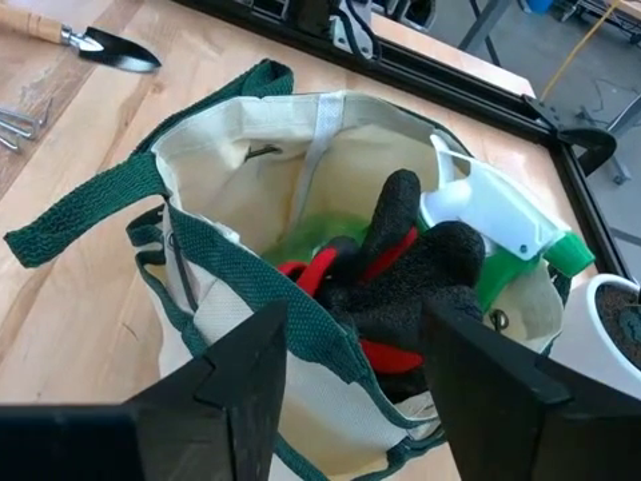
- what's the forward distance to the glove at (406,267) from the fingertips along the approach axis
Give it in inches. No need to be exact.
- 2 inches
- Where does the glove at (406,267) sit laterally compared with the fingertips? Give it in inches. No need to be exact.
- 1 inch right
